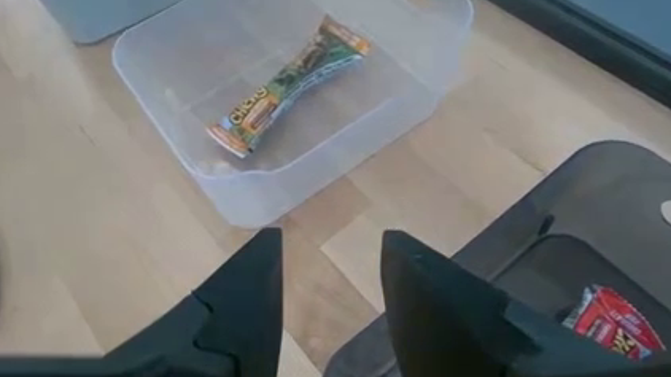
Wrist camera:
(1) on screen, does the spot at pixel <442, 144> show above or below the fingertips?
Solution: above
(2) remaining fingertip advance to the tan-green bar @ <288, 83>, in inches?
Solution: 10.5 inches
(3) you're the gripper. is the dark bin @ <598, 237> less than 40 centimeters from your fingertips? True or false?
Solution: true
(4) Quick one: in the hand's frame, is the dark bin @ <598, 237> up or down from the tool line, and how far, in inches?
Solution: down: 3.2 inches
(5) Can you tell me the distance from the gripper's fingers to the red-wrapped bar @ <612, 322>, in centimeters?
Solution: 21.1 centimeters
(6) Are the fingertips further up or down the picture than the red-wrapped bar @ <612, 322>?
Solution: up
